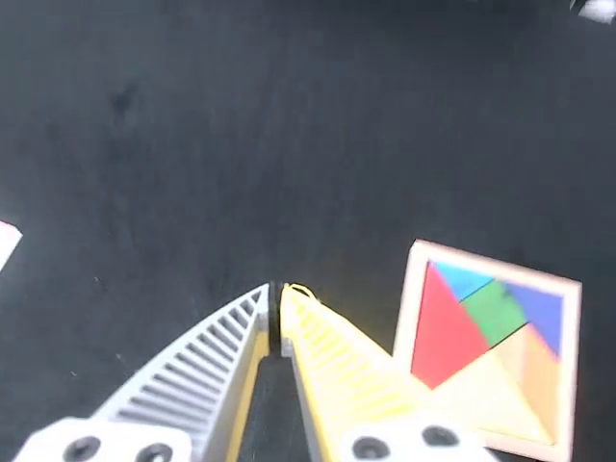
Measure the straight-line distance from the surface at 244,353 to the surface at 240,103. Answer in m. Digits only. 0.260
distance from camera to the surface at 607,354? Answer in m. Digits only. 0.297
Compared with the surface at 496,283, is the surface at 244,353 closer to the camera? Yes
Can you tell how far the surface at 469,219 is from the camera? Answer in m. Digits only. 0.316
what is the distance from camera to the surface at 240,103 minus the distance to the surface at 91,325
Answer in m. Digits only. 0.047
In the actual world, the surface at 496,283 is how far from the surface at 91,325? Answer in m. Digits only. 0.270
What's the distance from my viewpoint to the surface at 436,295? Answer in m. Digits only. 0.298
